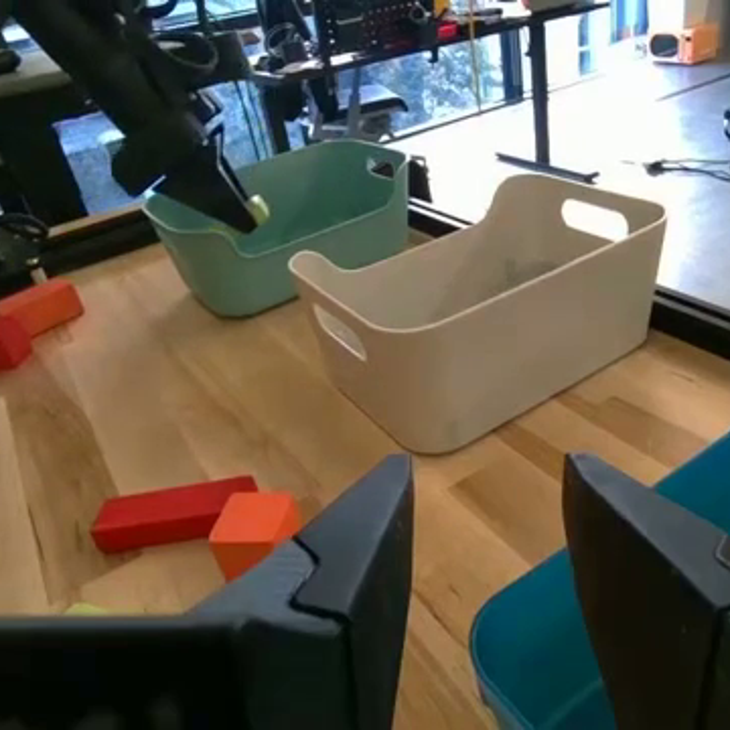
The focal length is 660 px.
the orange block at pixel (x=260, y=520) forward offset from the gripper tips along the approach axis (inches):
5.7
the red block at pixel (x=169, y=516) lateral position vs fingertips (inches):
5.5 left
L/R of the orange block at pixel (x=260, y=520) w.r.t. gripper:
left
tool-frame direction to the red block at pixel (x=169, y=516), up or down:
down
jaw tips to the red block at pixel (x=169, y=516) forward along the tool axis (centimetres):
17.5
